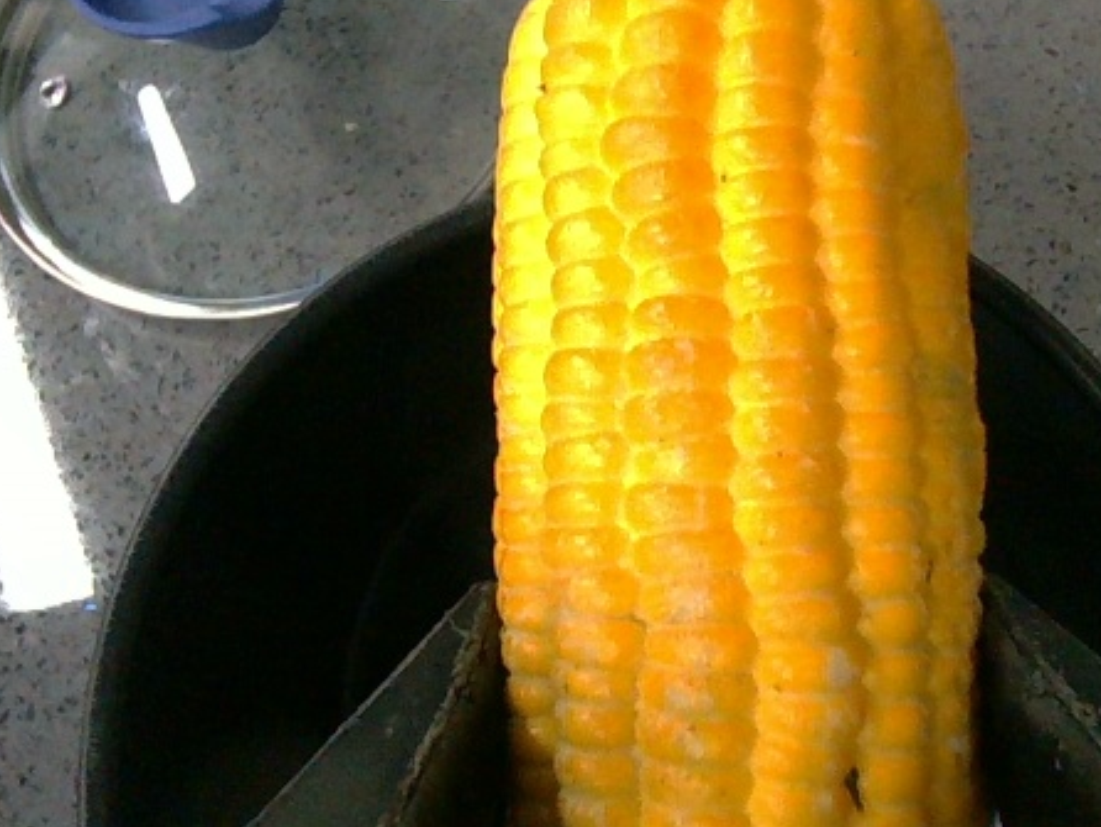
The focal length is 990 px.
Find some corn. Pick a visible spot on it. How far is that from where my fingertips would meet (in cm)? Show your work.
Where the fingertips would meet: at (731, 605), depth ≈ 10.0 cm
Corn: at (729, 423), depth ≈ 8.3 cm
Ahead = object depth - fingertip depth = 8.3 - 10.0 = -1.7 cm
Right of the fingertips ≈ -0.2 cm
Down from the fingertips ≈ -1.9 cm
Total distance = √(ahead² + right² + down²) = √((-1.7)² + (-0.2)² + (-1.9)²) = 2.6 cm
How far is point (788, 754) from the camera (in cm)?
7.8
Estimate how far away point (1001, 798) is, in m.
0.091
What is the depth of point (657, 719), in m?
0.080
